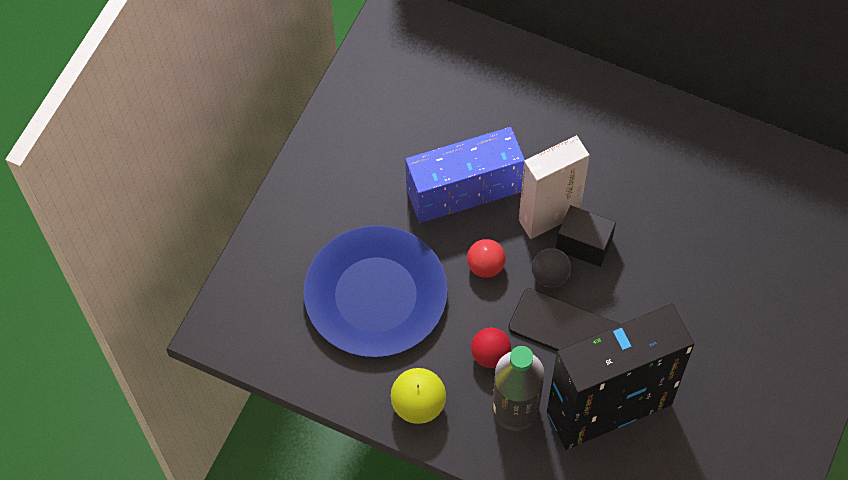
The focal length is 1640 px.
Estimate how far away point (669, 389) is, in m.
2.23
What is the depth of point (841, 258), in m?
2.40
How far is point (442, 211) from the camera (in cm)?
242.4
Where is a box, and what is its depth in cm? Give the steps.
Position in the image: (585, 235)
Edge pixels: (561, 227), (609, 245)
Apparent size = sqrt((609 - 561)^2 + (245 - 227)^2) = 51 px
True size: about 7.3 cm
Distance from the camera = focal length * true size / apparent size = 1640 * 7.3 / 51 = 234.7 cm
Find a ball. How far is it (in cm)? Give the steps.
Position in the image: (551, 267)
Edge pixels: (532, 267), (570, 267)
Apparent size = 570 - 532 = 38 px
True size: about 5.4 cm
Distance from the camera = focal length * true size / apparent size = 1640 * 5.4 / 38 = 233.1 cm
